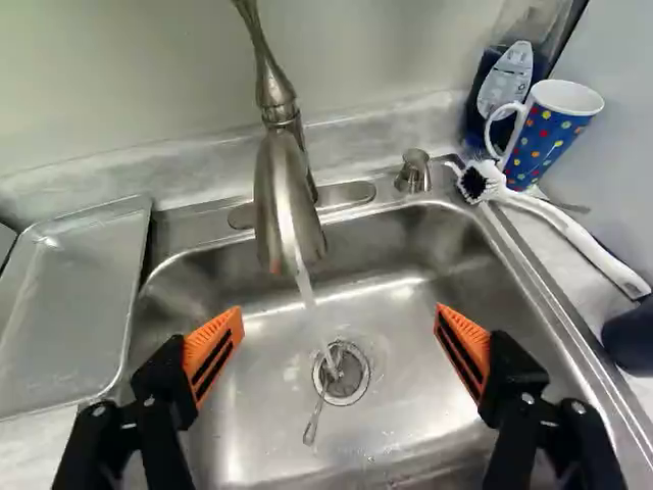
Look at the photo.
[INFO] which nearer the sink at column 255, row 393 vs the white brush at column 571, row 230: white brush
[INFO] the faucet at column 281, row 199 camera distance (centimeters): 16.4
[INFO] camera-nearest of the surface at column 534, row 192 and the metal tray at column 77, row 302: metal tray at column 77, row 302
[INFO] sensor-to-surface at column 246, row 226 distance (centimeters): 41.1
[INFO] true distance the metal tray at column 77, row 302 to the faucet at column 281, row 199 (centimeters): 40.5
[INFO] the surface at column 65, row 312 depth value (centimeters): 33.8
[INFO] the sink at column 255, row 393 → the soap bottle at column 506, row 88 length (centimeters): 66.2
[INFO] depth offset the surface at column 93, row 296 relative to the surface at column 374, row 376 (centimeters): -12.1
